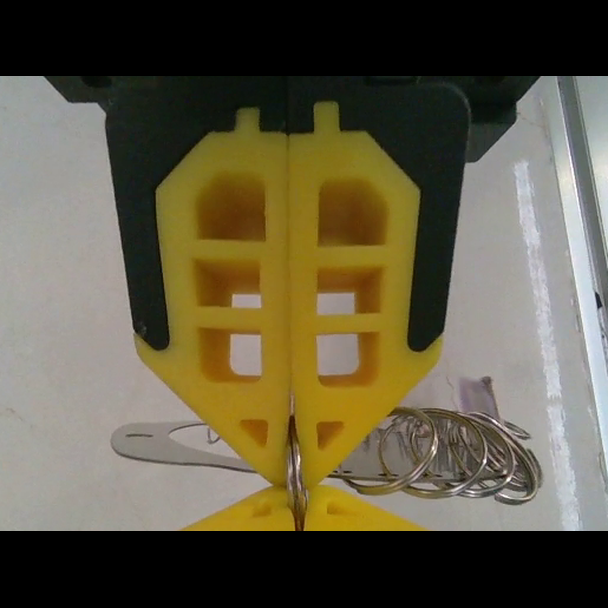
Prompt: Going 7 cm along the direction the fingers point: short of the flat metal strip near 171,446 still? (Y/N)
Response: Y

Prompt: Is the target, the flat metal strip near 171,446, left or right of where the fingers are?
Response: left

